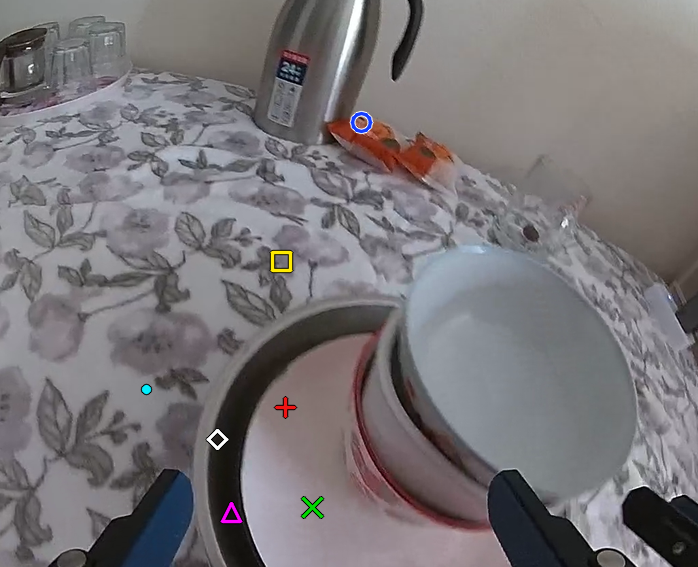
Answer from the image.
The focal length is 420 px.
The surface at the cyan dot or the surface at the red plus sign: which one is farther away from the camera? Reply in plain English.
The more distant is the surface at the cyan dot.

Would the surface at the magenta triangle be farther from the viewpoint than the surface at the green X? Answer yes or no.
No.

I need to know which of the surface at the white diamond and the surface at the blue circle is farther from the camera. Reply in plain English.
The surface at the blue circle is more distant.

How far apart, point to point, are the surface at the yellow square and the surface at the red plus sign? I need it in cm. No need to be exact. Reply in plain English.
18 cm or so.

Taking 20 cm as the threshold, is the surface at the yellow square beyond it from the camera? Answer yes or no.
Yes.

